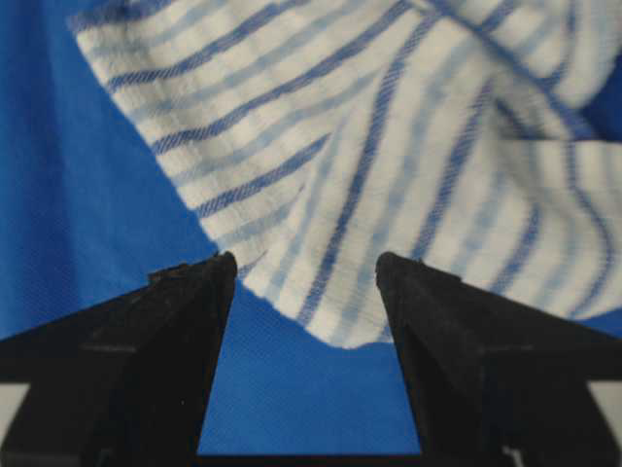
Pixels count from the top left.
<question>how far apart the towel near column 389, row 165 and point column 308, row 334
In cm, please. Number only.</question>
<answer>6.4</answer>
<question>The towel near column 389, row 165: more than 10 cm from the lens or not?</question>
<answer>Yes.</answer>
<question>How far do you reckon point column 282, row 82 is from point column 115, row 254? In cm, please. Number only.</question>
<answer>8.4</answer>
